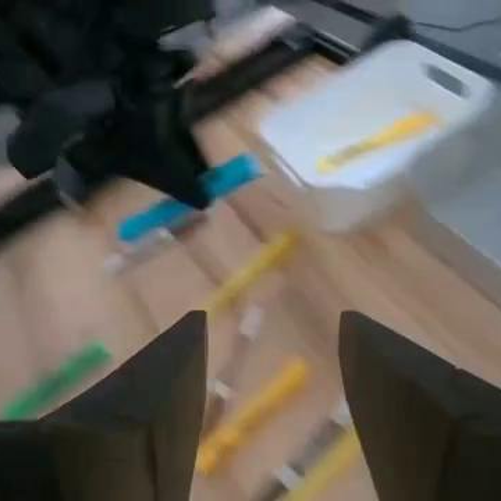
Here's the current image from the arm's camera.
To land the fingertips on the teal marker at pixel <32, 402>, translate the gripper 0.212 m to the left, 0.241 m down and 0.270 m forward.
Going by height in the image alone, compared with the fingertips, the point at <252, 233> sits higher.
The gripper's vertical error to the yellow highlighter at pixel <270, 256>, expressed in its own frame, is 0.110 m down.
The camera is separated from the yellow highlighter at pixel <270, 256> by 0.462 m.
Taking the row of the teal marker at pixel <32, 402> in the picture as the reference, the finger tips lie above it.
